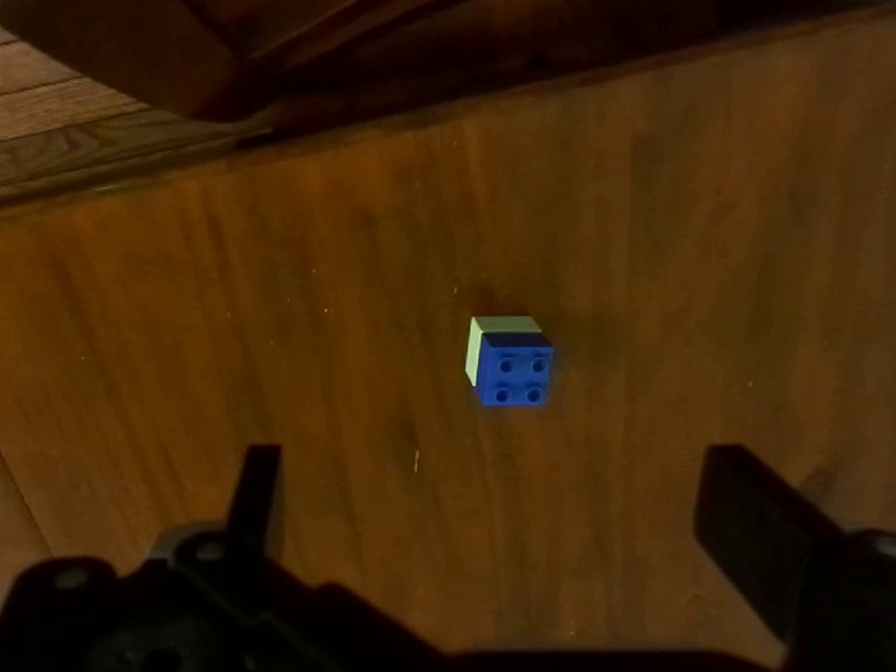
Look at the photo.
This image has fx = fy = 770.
Give me the direct distance from the pale green block at pixel (x=504, y=327) to the blue block at pixel (x=512, y=376). No need to be exact.
3 centimetres
How wide do my fingers need to spread to hold the blue block at pixel (x=512, y=376)? No need to be exact.
5 centimetres
